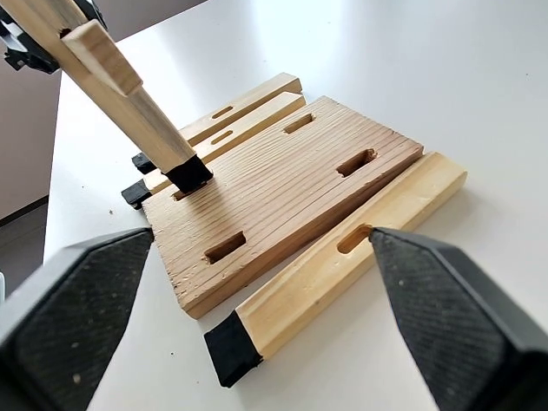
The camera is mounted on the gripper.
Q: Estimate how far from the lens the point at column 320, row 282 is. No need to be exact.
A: Approx. 18 centimeters.
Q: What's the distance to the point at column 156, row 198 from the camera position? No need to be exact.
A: Approx. 26 centimeters.
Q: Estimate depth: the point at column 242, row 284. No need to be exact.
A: Approx. 20 centimeters.
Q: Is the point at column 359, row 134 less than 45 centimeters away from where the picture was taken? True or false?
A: True.
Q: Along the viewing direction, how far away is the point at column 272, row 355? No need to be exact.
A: Approx. 18 centimeters.
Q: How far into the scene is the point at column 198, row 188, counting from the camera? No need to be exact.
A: Approx. 26 centimeters.
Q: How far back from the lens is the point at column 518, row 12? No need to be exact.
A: Approx. 36 centimeters.
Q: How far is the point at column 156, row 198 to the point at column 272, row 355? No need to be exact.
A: Approx. 18 centimeters.
